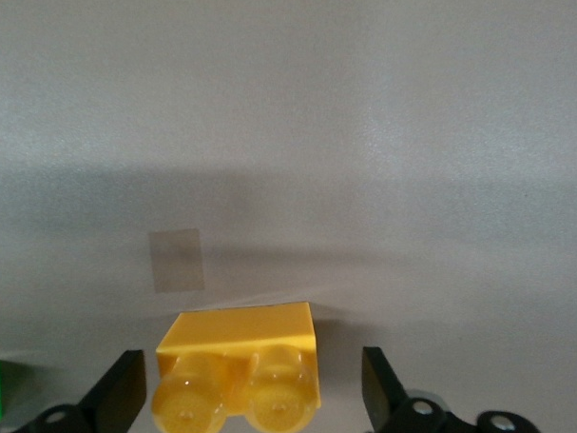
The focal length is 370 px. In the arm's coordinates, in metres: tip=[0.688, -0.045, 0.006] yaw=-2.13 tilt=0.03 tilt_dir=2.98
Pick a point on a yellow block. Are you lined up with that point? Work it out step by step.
Yellow block: pixel (230, 362)
Spot straight below the gripper: (255, 355)
Offset right in the image ≈ -0.009 m
Offset up in the image ≈ 0.005 m
Image right, in the arm's axes = (cos(yaw), sin(yaw)) = (cos(-2.13), sin(-2.13)) = (-0.531, -0.848)
Image up, in the arm's axes = (-sin(yaw), cos(yaw)) = (0.848, -0.531)
Move = offset right × image right + offset up × image up = -0.009 × (-0.531, -0.848) + 0.005 × (0.848, -0.531) = (0.009, 0.005) m
New position = tip + move = (0.688, -0.045) + (0.009, 0.005) = (0.697, -0.040) m
Distance to move = √(0.009² + 0.005²) = 0.010 m
Lined up (within 0.02 m)? 0.010 < 0.02, so yes
